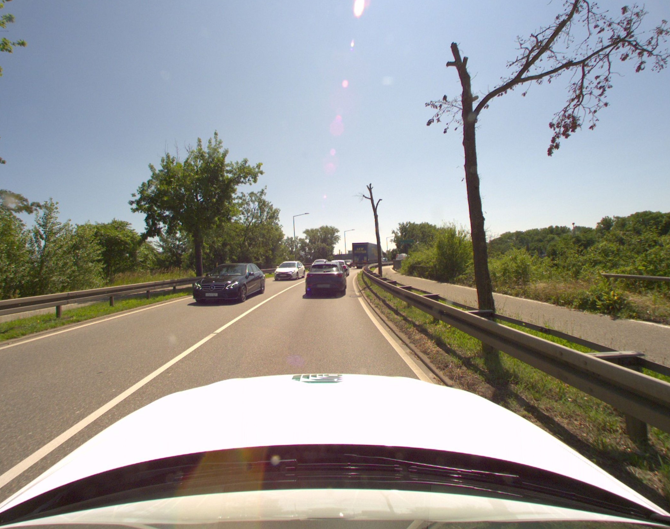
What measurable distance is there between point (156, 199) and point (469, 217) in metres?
14.3

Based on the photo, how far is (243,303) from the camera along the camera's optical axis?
431 inches

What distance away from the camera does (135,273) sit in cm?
2050

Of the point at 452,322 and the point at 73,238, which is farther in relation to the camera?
the point at 73,238

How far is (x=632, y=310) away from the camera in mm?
6350

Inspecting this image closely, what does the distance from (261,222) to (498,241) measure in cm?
2701

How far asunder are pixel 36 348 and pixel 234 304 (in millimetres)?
5814

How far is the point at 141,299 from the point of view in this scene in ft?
38.0

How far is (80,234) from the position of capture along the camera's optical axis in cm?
1756

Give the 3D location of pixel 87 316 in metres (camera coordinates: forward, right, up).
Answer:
(7.84, -6.66, -1.38)

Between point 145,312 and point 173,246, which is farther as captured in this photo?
point 173,246

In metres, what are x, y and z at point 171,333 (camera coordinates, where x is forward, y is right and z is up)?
(6.52, -3.58, -1.48)

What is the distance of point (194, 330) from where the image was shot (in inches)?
260

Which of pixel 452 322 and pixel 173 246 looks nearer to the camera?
pixel 452 322

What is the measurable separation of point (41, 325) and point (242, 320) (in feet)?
14.8

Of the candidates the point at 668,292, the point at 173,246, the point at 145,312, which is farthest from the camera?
the point at 173,246

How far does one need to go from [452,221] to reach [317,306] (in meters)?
9.30

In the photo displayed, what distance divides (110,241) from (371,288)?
2014 centimetres

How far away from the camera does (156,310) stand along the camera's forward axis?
9533 mm

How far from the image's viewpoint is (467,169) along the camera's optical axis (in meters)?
5.67

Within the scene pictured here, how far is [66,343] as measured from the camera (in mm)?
5581

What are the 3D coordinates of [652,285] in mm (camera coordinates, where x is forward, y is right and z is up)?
(7396, 6971, -454)

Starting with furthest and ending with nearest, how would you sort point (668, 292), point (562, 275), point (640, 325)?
1. point (562, 275)
2. point (668, 292)
3. point (640, 325)
